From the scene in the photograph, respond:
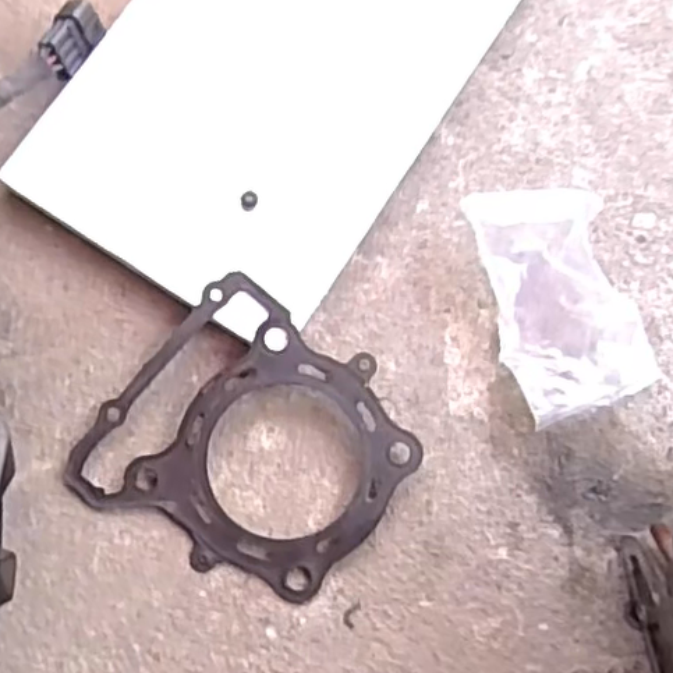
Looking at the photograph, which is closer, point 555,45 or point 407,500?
point 407,500

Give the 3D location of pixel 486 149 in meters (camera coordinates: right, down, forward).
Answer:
(0.083, -0.103, 0.465)

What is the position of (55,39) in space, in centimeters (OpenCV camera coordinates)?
(-14.1, -14.8, 41.6)

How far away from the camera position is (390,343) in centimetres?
44.3

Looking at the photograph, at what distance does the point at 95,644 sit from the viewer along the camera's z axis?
393mm

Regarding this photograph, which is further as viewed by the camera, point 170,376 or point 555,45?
point 555,45

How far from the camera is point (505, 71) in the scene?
475 mm

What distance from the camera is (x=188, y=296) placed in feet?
1.383

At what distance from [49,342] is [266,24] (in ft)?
0.678

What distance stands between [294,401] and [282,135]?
0.470ft

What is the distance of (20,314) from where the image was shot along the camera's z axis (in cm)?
42.0

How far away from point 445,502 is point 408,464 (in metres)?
0.030

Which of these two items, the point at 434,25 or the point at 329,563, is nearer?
the point at 329,563

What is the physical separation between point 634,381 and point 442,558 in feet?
0.452

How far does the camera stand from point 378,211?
1.483ft

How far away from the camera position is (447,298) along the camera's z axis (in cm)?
45.0

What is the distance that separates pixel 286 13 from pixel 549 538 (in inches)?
12.34

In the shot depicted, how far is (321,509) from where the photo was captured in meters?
0.420

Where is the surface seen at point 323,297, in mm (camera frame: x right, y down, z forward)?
(-7, -20, 442)

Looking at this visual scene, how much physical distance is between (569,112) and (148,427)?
0.946ft

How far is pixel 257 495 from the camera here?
419mm
